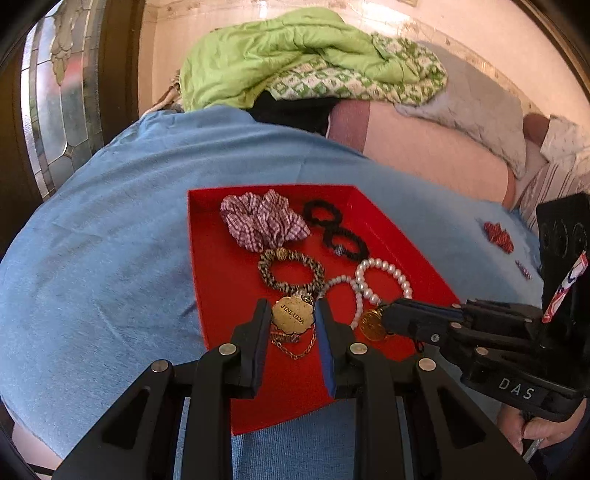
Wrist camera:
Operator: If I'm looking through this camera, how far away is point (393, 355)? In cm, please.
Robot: 17.0
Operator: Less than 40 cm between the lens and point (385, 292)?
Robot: yes
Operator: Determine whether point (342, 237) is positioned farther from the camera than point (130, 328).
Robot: yes
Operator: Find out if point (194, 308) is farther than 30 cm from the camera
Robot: no
